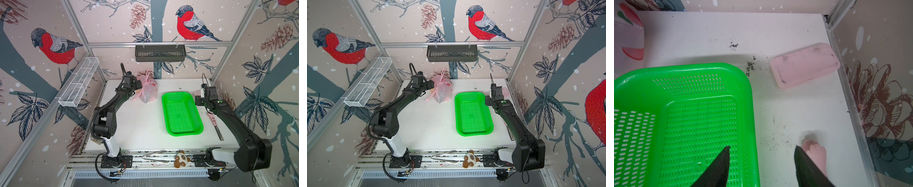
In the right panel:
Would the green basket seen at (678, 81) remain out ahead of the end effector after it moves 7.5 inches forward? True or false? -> False
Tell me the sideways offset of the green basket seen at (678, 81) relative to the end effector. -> It comes to 7.0 inches left.
